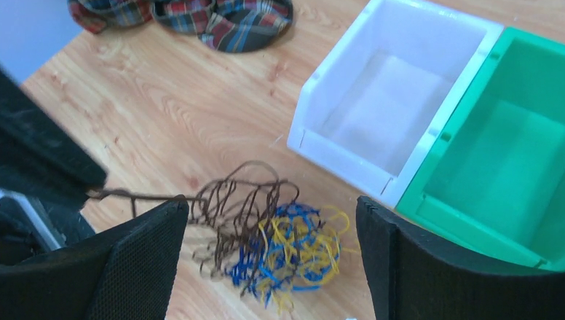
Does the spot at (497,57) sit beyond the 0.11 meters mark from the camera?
Yes
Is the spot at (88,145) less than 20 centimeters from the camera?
No
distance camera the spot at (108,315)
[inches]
~3 inches
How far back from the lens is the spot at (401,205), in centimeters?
~27 centimeters
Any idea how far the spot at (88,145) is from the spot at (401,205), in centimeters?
~38 centimeters
